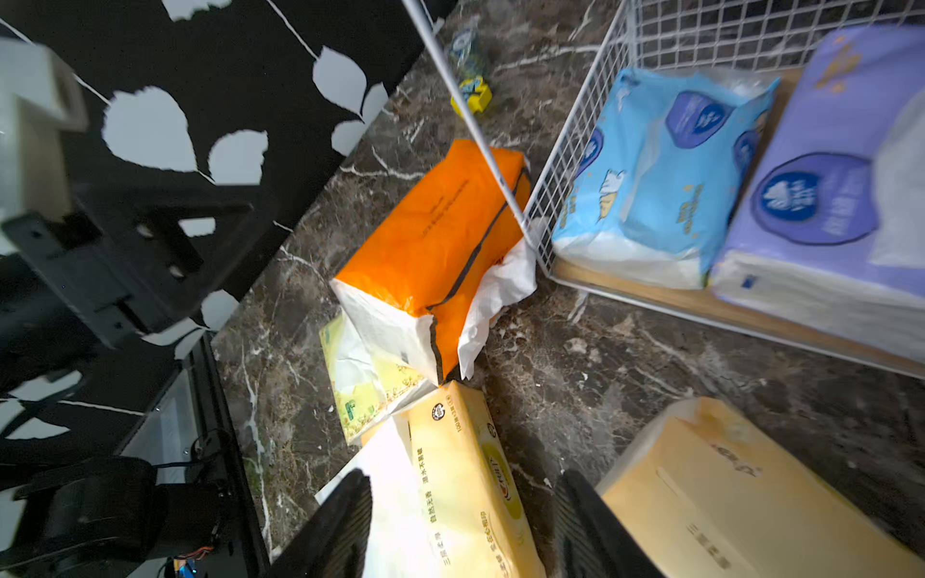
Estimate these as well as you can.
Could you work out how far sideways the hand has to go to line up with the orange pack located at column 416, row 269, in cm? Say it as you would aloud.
left: three centimetres
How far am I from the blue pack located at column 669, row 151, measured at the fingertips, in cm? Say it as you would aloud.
twenty-three centimetres
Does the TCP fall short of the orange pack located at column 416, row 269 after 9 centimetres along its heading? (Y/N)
Y
